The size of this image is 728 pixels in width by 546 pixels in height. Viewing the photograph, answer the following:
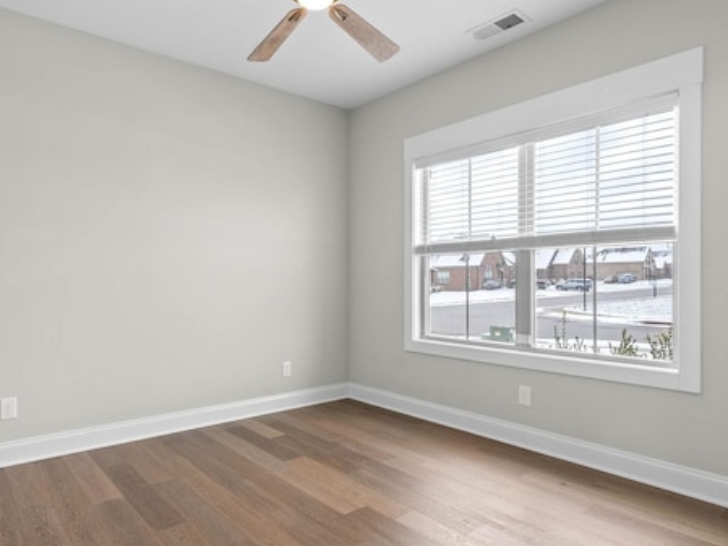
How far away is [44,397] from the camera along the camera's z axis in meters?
2.80

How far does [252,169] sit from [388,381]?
2.10m

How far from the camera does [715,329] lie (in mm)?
2589

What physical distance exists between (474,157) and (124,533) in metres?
3.17

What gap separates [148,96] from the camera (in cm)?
328

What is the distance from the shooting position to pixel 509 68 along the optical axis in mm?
3395

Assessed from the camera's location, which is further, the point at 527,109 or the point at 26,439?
the point at 527,109

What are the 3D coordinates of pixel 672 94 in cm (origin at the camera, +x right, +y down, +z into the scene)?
(158, -92, 274)

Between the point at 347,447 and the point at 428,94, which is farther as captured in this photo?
the point at 428,94

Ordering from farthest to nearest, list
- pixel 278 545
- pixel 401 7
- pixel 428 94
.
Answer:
pixel 428 94
pixel 401 7
pixel 278 545

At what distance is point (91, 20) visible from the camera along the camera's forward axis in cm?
287

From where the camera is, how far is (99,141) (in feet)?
9.97

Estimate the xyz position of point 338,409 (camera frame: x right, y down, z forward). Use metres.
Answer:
(-0.23, 1.15, 4.12)

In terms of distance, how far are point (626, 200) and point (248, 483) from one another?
103 inches

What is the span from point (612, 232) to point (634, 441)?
116 centimetres

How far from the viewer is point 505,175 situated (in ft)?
11.6

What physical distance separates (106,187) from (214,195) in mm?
800

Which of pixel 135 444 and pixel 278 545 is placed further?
pixel 135 444

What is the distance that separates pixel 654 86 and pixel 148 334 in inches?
132

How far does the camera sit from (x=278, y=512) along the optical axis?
7.39 feet

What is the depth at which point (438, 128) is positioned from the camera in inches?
151

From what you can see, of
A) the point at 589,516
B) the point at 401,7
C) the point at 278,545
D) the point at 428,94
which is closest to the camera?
the point at 278,545

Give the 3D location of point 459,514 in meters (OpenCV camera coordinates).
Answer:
(0.43, 1.12, 2.32)
